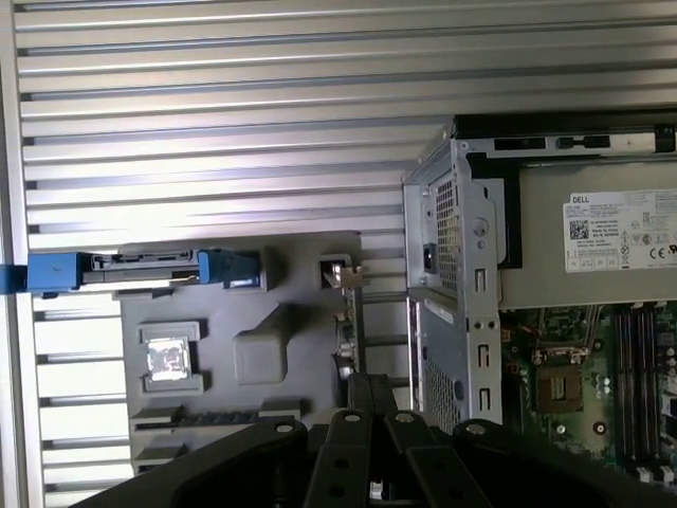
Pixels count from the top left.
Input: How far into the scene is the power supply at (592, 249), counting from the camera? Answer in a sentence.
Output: The depth is 22.4 cm.
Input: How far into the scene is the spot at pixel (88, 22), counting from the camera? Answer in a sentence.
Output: The depth is 37.4 cm.
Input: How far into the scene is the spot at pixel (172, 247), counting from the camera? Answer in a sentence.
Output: The depth is 37.6 cm.
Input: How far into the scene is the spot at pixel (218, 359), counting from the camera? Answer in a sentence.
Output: The depth is 37.3 cm.
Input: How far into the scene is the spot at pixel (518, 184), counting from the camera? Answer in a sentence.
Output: The depth is 21.2 cm.
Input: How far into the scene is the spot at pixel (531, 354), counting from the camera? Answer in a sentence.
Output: The depth is 36.6 cm.
